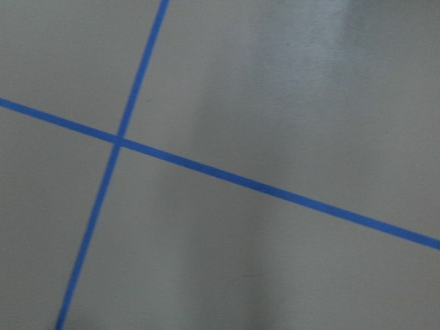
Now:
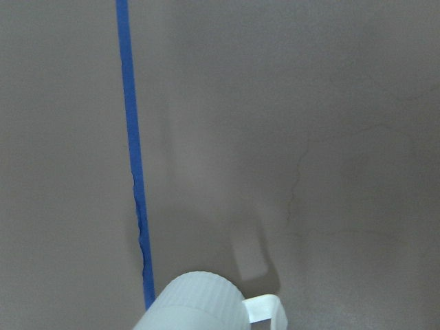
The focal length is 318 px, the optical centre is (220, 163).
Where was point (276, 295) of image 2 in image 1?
out of view
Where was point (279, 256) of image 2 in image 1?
out of view
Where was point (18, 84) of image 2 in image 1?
[6, 205]
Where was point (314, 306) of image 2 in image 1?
out of view
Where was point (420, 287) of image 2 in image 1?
out of view
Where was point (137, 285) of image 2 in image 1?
out of view
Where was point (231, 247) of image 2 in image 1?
out of view
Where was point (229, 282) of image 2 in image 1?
out of view
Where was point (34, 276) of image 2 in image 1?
out of view
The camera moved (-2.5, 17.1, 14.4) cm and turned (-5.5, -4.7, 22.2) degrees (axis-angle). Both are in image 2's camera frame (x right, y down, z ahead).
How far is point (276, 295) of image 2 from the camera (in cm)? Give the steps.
Same point in image 1: out of view, so can't triangulate
Depth by eye ≈ 24.7 cm
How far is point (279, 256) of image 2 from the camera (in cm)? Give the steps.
Same point in image 1: out of view, so can't triangulate
Depth by eye ≈ 24.4 cm
